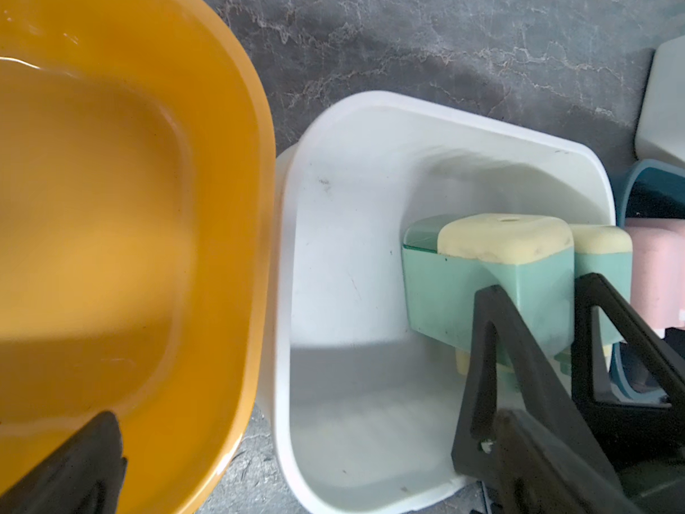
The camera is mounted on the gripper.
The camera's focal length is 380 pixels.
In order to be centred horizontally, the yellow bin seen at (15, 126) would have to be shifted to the right.
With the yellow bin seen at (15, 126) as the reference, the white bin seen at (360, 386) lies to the right in the picture.
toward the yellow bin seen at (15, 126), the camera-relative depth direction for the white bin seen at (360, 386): closer
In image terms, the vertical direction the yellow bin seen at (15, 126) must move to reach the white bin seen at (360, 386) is down.
